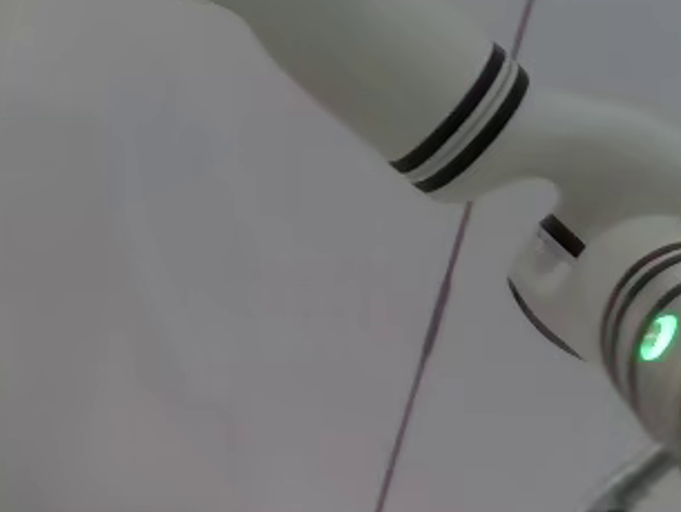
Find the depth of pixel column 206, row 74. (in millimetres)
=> around 750 mm
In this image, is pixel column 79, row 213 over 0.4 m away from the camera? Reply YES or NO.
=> YES
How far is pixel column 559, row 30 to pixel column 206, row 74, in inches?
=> around 8.0 in
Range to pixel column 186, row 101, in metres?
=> around 0.751 m
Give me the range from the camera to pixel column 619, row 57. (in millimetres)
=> around 771 mm
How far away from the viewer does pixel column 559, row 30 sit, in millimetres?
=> around 765 mm
